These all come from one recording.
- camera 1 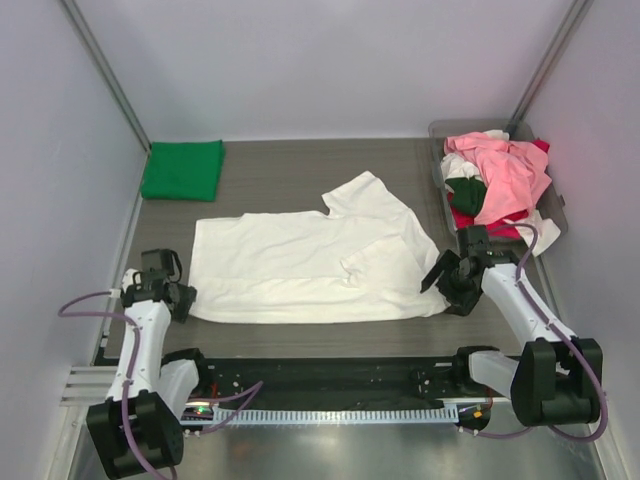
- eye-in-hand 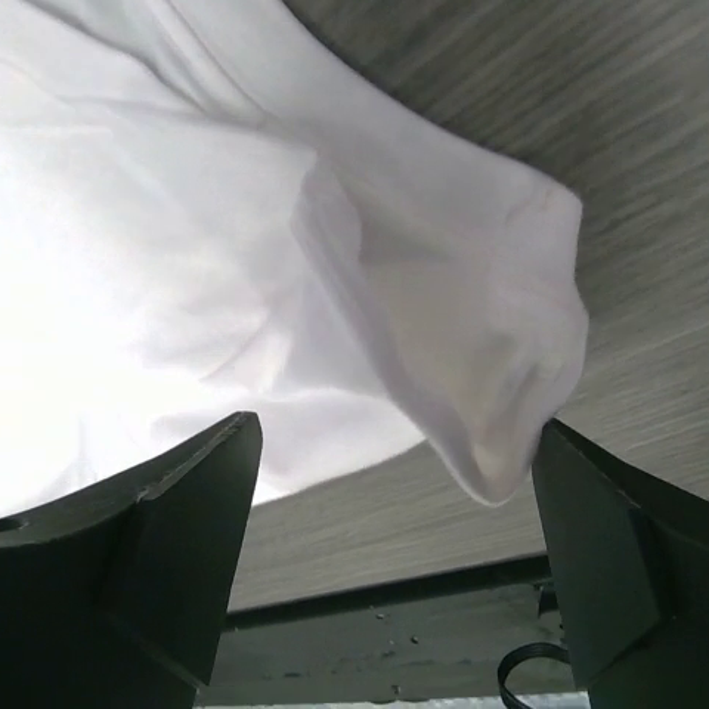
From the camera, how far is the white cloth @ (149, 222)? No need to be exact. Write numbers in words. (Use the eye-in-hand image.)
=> Seventeen centimetres.
